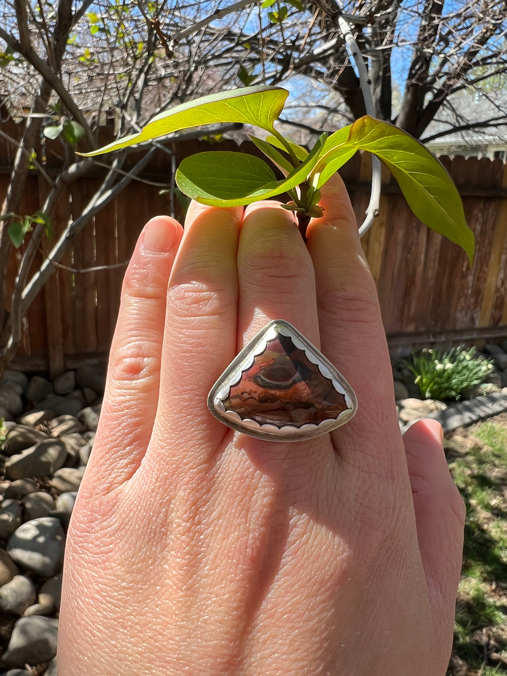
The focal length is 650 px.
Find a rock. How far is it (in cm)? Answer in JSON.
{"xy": [37, 460], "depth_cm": 143.7}
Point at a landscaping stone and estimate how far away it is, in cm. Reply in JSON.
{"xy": [38, 545], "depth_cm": 118.9}
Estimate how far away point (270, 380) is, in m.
0.474
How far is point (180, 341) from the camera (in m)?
0.495
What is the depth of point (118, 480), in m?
0.519
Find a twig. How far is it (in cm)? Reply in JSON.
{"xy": [370, 112], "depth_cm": 66.3}
